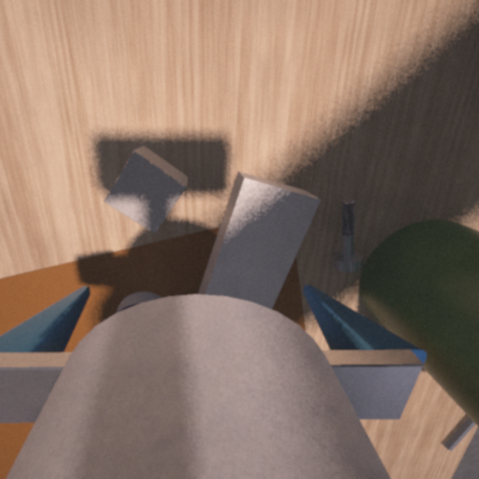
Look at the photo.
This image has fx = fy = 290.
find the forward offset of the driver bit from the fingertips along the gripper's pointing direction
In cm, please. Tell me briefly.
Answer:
Approximately 6.3 cm.
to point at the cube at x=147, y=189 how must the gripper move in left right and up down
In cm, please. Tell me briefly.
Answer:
I'd say 2.6 cm left and 3.6 cm up.
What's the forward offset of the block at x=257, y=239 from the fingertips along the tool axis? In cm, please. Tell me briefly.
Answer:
4.8 cm forward.
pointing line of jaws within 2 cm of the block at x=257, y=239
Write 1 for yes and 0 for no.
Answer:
0
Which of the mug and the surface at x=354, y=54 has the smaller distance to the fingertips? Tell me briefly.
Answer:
The closer one is the mug.
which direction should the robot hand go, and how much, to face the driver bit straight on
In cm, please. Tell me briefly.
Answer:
It needs 24.8 cm right and 20.5 cm down.
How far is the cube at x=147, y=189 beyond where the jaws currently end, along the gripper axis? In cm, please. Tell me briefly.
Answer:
Roughly 4.0 cm.
